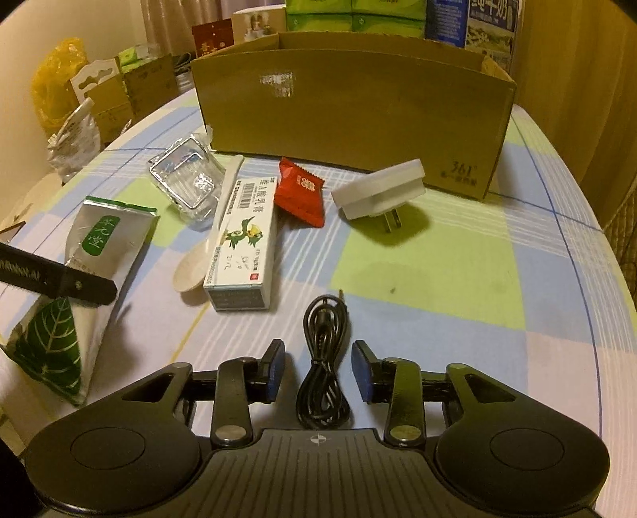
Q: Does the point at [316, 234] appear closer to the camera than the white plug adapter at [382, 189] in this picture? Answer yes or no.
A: No
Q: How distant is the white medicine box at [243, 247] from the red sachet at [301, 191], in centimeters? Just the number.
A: 7.9
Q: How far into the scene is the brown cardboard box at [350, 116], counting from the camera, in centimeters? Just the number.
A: 25.1
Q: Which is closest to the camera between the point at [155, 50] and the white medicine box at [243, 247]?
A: white medicine box at [243, 247]
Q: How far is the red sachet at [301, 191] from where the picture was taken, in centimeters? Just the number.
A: 24.1
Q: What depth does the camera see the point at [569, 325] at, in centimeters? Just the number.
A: 17.0
